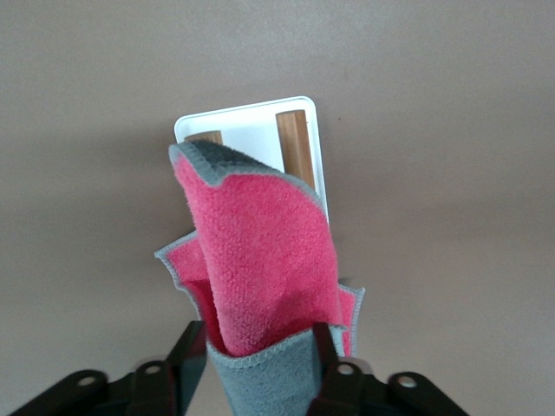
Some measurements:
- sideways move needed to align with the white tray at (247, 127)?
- Left by 0.015 metres.
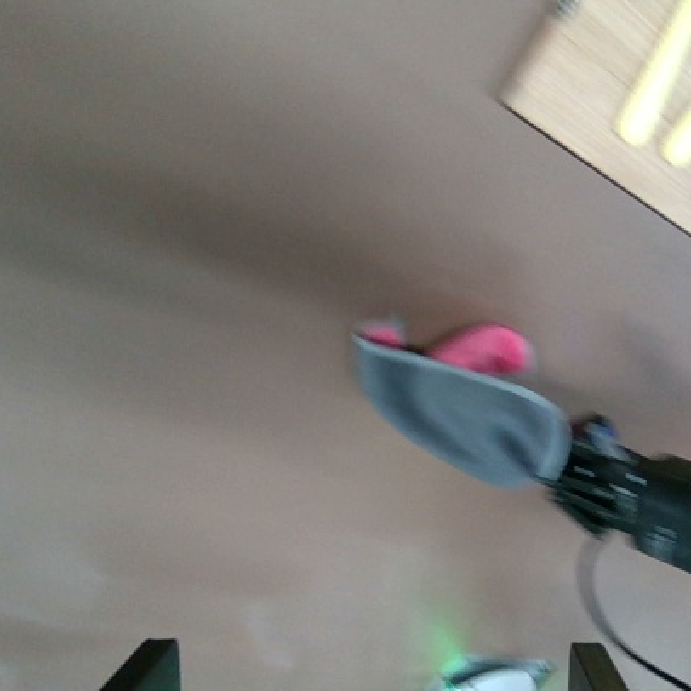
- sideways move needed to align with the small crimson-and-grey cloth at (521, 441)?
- Right by 0.090 metres.
